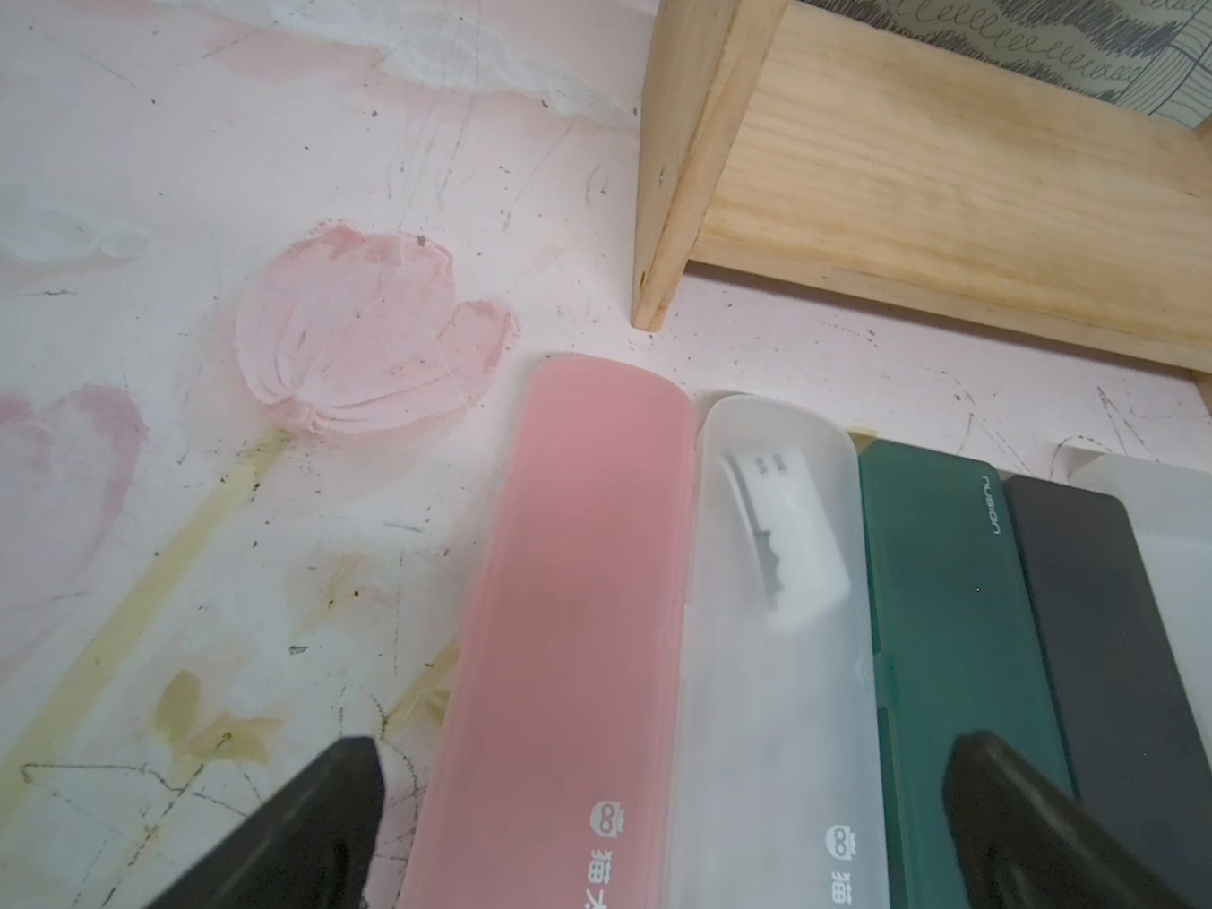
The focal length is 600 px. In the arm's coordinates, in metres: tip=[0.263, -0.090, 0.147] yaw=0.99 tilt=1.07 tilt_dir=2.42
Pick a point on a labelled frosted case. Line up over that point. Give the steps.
Labelled frosted case: pixel (779, 892)
Where the gripper would land: (573, 808)
Error right in the image ≈ 0.076 m
Error up in the image ≈ -0.022 m
Image right, in the arm's axes = (cos(yaw), sin(yaw)) = (cos(0.99), sin(0.99)) = (0.549, 0.836)
Image up, in the arm's axes = (-sin(yaw), cos(yaw)) = (-0.836, 0.549)
Move = error right × image right + error up × image up = 0.076 × (0.549, 0.836) + (-0.022) × (-0.836, 0.549) = (0.060, 0.051) m
Target = tip + move = (0.263, -0.090) + (0.060, 0.051) = (0.323, -0.039) m
Distance to move = √(0.060² + 0.051²) = 0.079 m
Lined up before the move (within 0.02 m)? 0.079 ≥ 0.02, so no
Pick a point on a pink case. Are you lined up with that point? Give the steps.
Pink case: pixel (535, 870)
Where the gripper would land: (573, 808)
Error right in the image ≈ -0.010 m
Error up in the image ≈ -0.015 m
Image right, in the arm's axes = (cos(yaw), sin(yaw)) = (cos(0.99), sin(0.99)) = (0.549, 0.836)
Image up, in the arm's axes = (-sin(yaw), cos(yaw)) = (-0.836, 0.549)
Move = error right × image right + error up × image up = -0.010 × (0.549, 0.836) + (-0.015) × (-0.836, 0.549) = (0.007, -0.017) m
Target = tip + move = (0.263, -0.090) + (0.007, -0.017) = (0.270, -0.107) m
Distance to move = √(0.007² + (-0.017)²) = 0.018 m
Lined up (within 0.02 m)? 0.018 < 0.02, so yes
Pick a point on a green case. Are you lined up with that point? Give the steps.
Green case: pixel (958, 656)
Where the gripper would land: (573, 808)
Error right in the image ≈ 0.154 m
Error up in the image ≈ 0.051 m
Image right, in the arm's axes = (cos(yaw), sin(yaw)) = (cos(0.99), sin(0.99)) = (0.549, 0.836)
Image up, in the arm's axes = (-sin(yaw), cos(yaw)) = (-0.836, 0.549)
Move = error right × image right + error up × image up = 0.154 × (0.549, 0.836) + 0.051 × (-0.836, 0.549) = (0.042, 0.157) m
Target = tip + move = (0.263, -0.090) + (0.042, 0.157) = (0.305, 0.067) m
Distance to move = √(0.042² + 0.157²) = 0.163 m
Lined up (within 0.02 m)? 0.163 ≥ 0.02, so no
